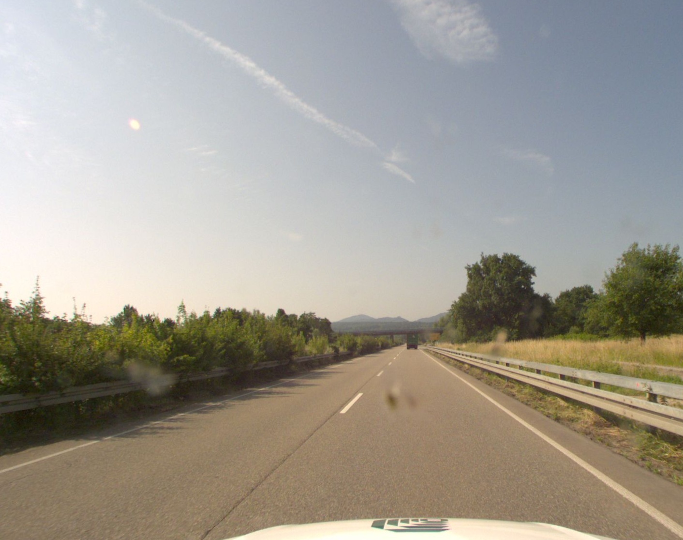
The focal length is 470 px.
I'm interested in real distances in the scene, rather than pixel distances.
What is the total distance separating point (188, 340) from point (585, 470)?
12455mm

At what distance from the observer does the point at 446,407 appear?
34.8 ft

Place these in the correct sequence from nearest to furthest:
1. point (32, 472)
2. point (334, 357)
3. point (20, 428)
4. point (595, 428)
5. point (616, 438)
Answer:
point (32, 472) < point (616, 438) < point (595, 428) < point (20, 428) < point (334, 357)

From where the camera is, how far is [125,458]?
676 centimetres

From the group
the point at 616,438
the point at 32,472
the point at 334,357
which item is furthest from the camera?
the point at 334,357

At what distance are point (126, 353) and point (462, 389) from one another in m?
9.74

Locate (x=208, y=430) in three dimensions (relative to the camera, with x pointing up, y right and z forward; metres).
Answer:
(-2.95, -2.41, 8.70)

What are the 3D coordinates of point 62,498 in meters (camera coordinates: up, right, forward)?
(-2.35, -2.86, 5.00)

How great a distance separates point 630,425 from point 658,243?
3019 centimetres

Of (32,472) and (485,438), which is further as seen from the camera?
(485,438)

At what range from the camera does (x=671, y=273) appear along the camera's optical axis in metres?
29.7

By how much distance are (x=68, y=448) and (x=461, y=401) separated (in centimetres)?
840

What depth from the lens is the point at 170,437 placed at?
8305 millimetres

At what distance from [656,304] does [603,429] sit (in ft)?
91.5

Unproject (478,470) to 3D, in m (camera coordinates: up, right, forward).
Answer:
(-2.36, 1.64, 5.20)

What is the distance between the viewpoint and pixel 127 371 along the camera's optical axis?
11.7 metres

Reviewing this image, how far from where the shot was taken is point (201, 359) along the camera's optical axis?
50.7 feet

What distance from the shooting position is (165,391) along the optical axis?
14183 mm

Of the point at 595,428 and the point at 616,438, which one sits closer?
the point at 616,438

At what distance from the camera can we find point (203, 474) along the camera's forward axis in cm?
573

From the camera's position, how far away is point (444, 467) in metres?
5.37

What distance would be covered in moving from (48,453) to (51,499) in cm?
273

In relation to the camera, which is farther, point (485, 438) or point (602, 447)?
point (485, 438)
